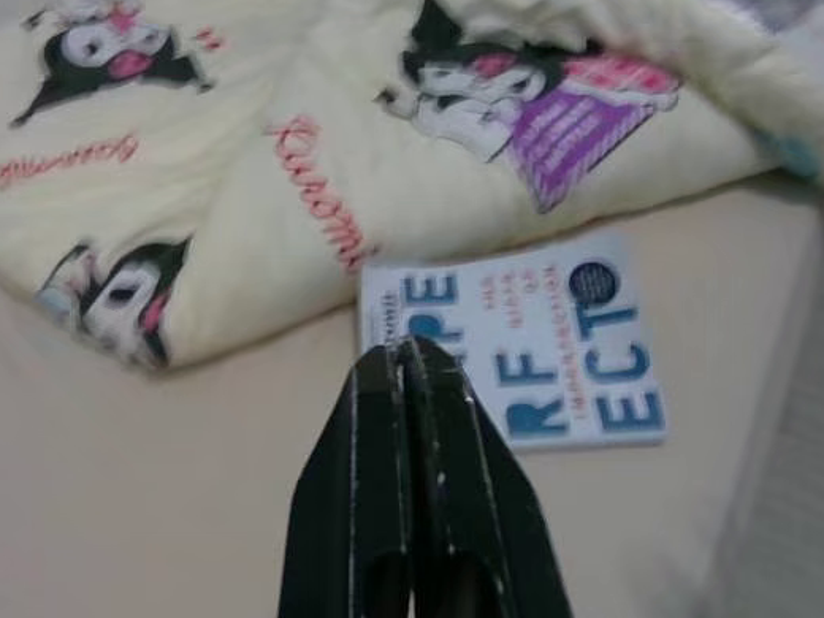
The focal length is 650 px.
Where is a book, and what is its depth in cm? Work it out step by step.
Location: (539, 349)
Opposite edges: (494, 257), (525, 448)
Size in the image = √((525 − 494)² + (448 − 257)²) = 193 px
True size ≈ 14.5 cm
Distance = focal length × true size / size in the image = 650 × 14.5 / 193 = 48.8 cm
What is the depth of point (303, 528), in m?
0.074
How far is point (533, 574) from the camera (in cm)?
6.6
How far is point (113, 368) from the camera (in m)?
0.510
